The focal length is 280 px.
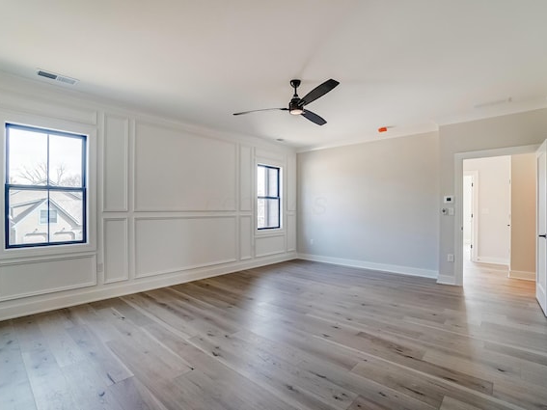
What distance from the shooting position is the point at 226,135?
215 inches

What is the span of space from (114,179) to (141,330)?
7.17 feet

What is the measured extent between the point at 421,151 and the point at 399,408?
15.0 feet

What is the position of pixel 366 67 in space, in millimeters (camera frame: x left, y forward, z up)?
(-967, 2995, 1446)

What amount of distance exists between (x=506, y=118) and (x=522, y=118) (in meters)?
0.18

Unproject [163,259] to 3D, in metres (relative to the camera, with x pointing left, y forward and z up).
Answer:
(1.78, 4.53, -0.87)

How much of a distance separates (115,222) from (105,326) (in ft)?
5.11

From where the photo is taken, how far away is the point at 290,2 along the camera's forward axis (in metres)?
2.05

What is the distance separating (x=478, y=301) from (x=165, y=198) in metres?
4.77

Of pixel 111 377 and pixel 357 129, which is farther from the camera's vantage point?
pixel 357 129

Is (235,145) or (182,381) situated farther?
(235,145)

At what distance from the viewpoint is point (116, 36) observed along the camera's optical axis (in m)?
2.40

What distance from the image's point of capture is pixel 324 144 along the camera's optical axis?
21.4ft

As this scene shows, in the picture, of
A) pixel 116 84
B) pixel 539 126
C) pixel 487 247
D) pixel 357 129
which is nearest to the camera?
pixel 116 84

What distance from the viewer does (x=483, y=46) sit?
2.65 m

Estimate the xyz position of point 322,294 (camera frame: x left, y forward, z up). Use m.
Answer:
(-0.71, 4.12, -1.30)

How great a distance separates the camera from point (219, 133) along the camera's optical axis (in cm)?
534

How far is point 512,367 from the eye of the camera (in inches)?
88.7

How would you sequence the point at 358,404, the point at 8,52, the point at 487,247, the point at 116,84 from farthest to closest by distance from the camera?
the point at 487,247 > the point at 116,84 > the point at 8,52 > the point at 358,404

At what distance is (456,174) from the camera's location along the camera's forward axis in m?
4.72

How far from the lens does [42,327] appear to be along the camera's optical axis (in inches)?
114

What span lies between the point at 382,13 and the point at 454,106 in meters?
2.71

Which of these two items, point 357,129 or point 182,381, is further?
point 357,129
